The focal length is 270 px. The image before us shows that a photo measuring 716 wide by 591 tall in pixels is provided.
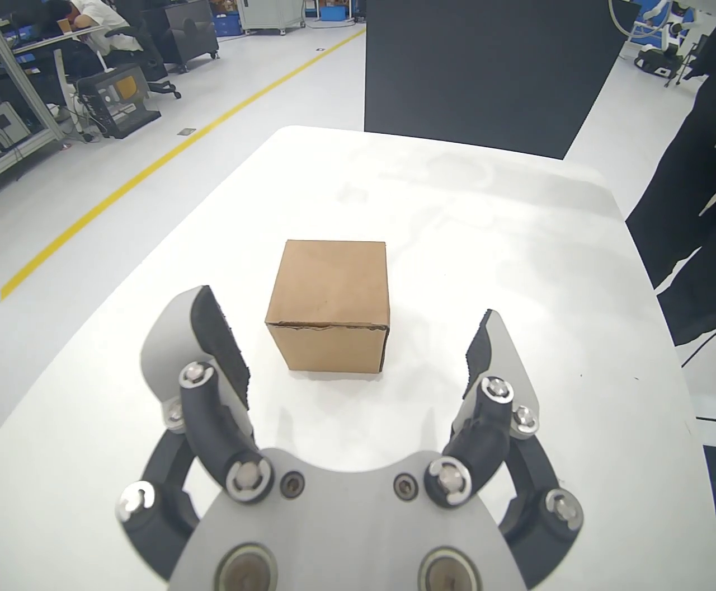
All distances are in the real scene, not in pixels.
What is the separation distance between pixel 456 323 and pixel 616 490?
0.568ft

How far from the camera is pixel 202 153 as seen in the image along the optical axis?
1.857 m

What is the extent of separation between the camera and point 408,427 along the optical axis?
21.2cm

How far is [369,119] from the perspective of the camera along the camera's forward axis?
3.292 feet

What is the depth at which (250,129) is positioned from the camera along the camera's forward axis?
2.054 m

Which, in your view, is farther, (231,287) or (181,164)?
(181,164)

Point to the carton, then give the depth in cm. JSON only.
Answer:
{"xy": [330, 305], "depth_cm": 18.1}

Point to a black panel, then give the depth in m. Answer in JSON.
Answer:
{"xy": [481, 73], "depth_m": 0.779}

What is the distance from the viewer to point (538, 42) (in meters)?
0.677

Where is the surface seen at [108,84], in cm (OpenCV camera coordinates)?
(-188.1, -167.1, 187.7)

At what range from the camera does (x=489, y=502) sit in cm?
18.0

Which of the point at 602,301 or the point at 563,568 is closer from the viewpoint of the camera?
the point at 563,568

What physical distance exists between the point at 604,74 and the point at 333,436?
1.164m

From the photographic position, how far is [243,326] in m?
0.271

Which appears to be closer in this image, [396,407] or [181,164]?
[396,407]

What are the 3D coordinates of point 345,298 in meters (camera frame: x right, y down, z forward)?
(-0.002, 0.000, 0.184)

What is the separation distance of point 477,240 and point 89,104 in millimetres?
3050

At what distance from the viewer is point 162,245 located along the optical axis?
1.121 feet

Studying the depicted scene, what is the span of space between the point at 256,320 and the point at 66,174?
2.645m
